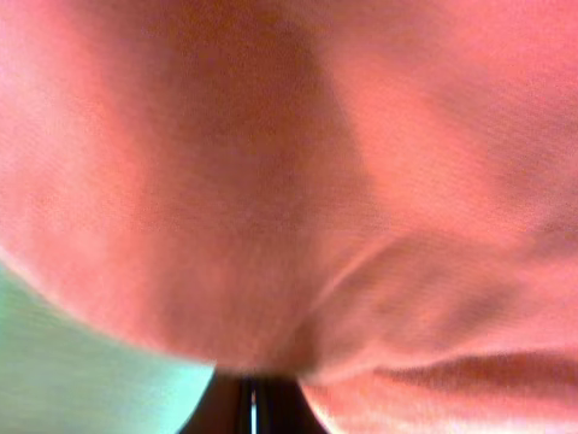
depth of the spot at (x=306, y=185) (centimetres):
7.3
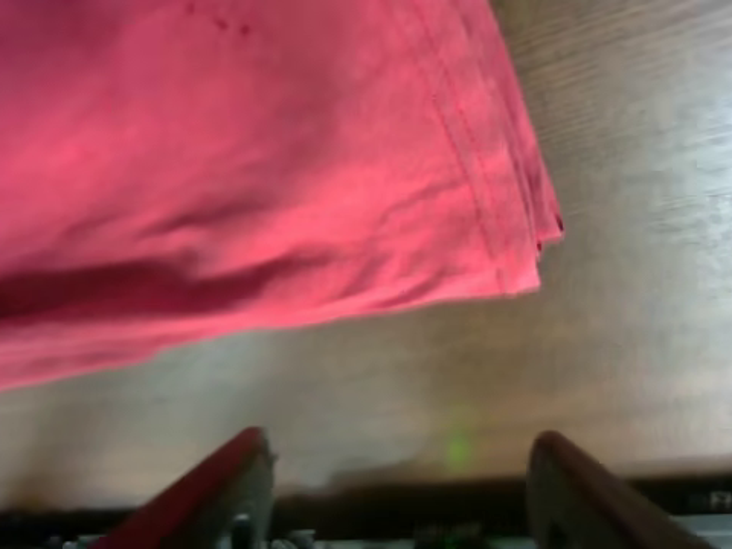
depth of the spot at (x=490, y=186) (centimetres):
15.1
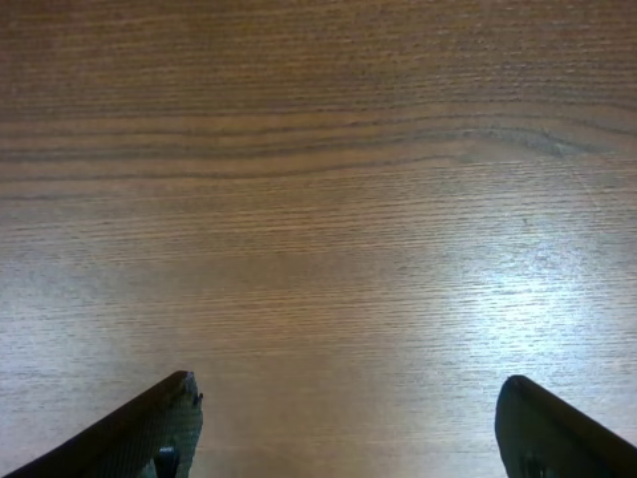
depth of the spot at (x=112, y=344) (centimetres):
25.1
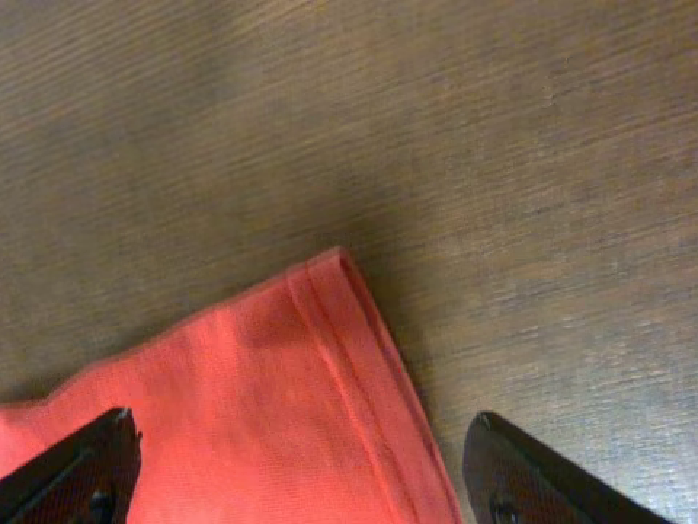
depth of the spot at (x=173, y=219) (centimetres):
13.0
